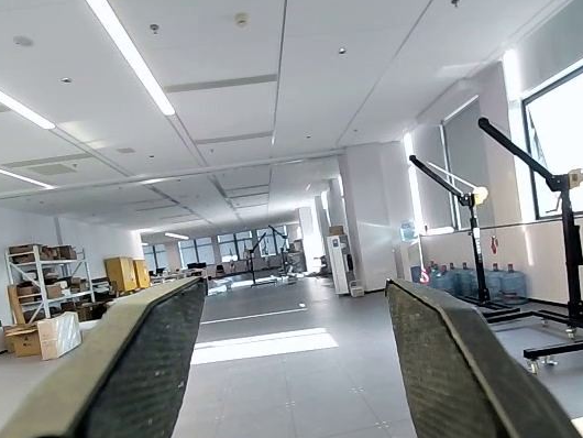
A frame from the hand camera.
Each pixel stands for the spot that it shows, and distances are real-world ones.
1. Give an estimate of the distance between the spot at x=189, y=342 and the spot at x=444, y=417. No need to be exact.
I'd say 6 cm.
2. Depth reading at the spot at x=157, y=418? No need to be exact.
Depth: 7 cm.
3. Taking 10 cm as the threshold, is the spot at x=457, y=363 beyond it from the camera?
No.
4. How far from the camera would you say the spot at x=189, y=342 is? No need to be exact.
It's 9 cm away.
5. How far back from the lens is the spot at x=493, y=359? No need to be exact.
Its depth is about 6 cm.
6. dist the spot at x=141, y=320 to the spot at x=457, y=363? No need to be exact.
roughly 6 cm
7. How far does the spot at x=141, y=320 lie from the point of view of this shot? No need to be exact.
About 6 cm from the camera.
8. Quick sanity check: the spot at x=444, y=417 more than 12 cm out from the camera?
No.
